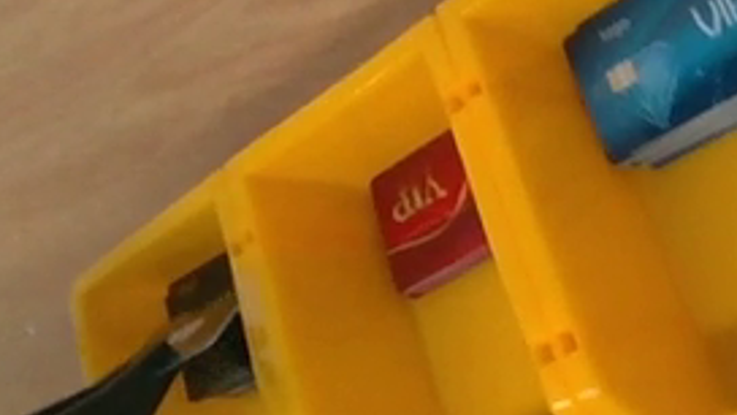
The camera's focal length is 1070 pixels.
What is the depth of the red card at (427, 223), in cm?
45.0
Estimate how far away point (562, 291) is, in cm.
32.1
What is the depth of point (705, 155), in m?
0.38
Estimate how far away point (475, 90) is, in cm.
35.5
